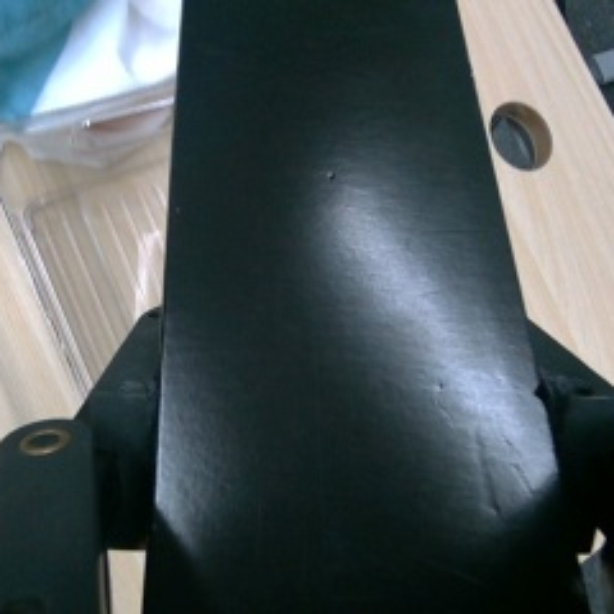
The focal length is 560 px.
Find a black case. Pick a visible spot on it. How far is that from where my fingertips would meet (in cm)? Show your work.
Where the fingertips would meet: at (322, 339), depth ≈ 11.2 cm
Black case: at (331, 257), depth ≈ 8.0 cm
Ahead = object depth - fingertip depth = 8.0 - 11.2 = -3.2 cm
Right of the fingertips ≈ -0.1 cm
Down from the fingertips ≈ -1.4 cm
Straight-line distance = √(ahead² + right² + down²) = √((-3.2)² + (-0.1)² + (-1.4)²) = 3.5 cm
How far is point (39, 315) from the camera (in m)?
0.271
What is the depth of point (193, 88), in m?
0.091
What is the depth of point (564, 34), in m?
0.400
